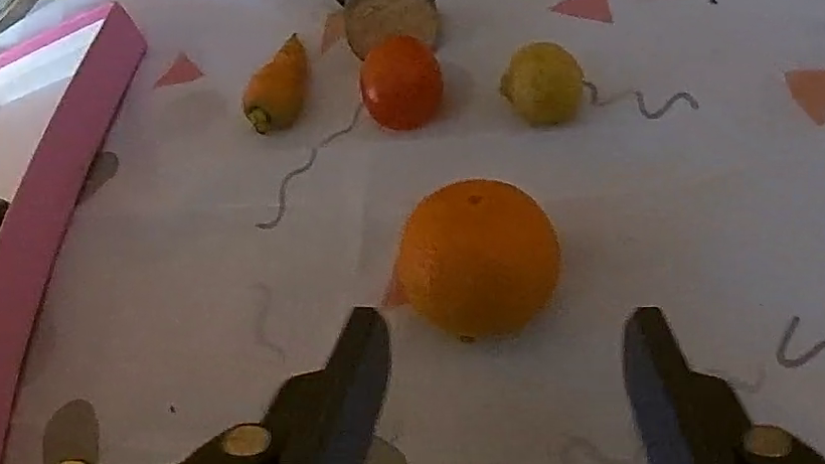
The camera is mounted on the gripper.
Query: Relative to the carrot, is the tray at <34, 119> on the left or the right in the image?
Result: left
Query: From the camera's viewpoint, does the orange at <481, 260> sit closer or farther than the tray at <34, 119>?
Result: closer
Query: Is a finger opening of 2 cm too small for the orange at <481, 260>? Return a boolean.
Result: true
